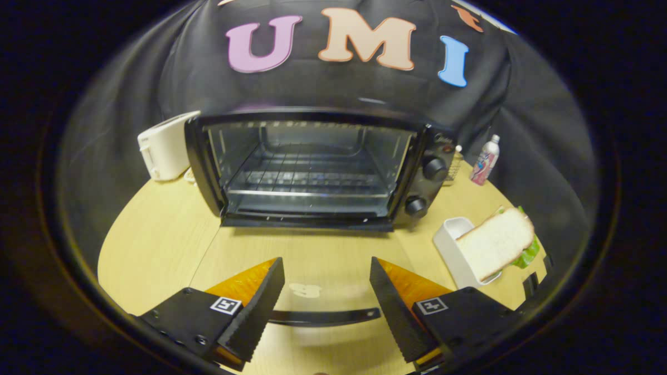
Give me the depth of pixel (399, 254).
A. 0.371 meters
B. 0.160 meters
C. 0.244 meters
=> C.
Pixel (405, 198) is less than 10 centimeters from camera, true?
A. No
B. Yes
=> A.
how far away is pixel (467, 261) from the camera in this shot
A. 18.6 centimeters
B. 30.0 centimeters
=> A.
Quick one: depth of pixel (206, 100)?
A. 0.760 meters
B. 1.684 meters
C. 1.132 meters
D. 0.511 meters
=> D.
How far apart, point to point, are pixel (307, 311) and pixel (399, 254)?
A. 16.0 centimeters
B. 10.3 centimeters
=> A.
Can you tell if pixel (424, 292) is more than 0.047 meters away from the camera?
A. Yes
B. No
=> A.
